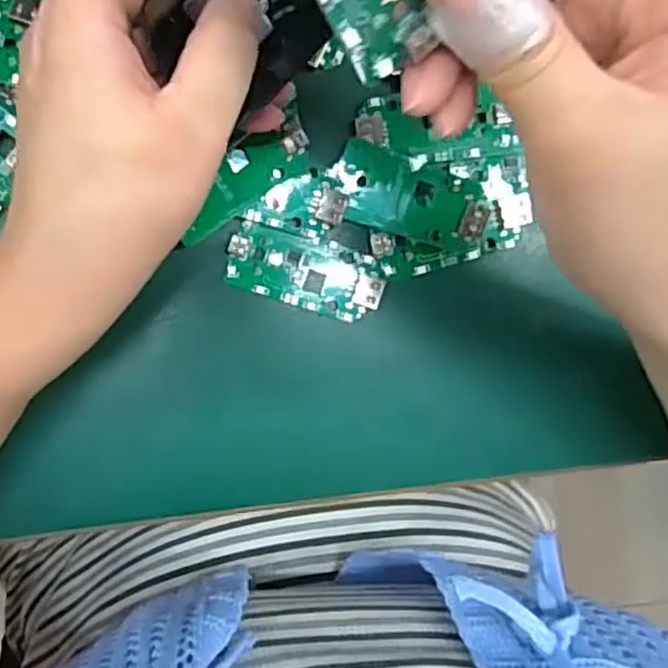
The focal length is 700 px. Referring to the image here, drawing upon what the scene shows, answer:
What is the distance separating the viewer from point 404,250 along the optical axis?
29.4cm

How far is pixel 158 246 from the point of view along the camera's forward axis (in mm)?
192

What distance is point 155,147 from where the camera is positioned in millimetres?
177

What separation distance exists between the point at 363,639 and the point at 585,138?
18.2 centimetres

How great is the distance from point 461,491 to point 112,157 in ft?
0.886

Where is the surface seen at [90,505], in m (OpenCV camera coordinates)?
(-0.104, 0.071, 0.283)

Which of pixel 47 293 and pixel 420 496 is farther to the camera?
pixel 420 496

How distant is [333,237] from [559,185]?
12.4 cm

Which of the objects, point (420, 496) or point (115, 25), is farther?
point (420, 496)

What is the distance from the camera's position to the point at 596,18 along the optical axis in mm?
176

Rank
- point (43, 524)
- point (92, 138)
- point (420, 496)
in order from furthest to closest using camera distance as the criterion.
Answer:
1. point (420, 496)
2. point (43, 524)
3. point (92, 138)

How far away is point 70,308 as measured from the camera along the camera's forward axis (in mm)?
185

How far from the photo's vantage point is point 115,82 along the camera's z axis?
0.169 m

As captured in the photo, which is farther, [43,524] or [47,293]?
[43,524]

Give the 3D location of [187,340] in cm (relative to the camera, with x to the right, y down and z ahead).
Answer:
(-6.7, 0.2, 30.0)

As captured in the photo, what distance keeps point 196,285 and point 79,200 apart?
0.123 m

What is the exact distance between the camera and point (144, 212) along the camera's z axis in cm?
18.4

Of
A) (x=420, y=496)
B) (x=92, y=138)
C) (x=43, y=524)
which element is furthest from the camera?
(x=420, y=496)

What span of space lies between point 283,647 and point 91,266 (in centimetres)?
15.1

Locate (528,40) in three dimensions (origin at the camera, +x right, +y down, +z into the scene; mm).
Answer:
(41, -66, 163)

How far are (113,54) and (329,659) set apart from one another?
0.206 meters

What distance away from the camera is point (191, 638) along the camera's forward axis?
0.229 meters

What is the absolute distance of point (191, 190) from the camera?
18.9 cm
